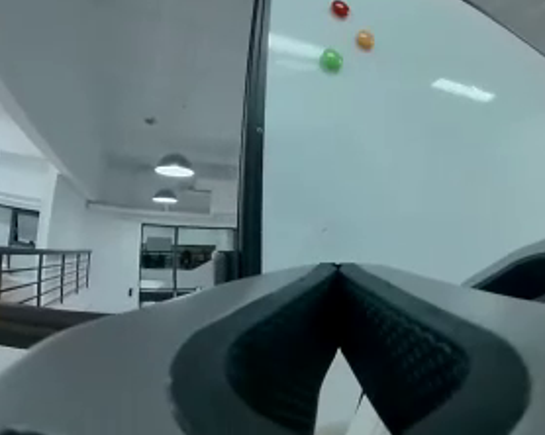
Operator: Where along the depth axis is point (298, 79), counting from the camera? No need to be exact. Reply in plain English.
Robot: The z-distance from the camera to point (298, 79) is 12 in.
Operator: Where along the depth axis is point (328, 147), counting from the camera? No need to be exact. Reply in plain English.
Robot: The z-distance from the camera to point (328, 147) is 12 in.
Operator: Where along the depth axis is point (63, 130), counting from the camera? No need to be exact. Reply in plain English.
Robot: The z-distance from the camera to point (63, 130) is 157 in.
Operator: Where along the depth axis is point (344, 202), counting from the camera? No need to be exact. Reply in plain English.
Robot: The z-distance from the camera to point (344, 202) is 12 in.
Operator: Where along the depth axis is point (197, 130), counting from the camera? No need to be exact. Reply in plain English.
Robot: The z-distance from the camera to point (197, 130) is 177 in.
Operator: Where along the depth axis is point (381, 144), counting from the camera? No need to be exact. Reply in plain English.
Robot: The z-distance from the camera to point (381, 144) is 13 in.
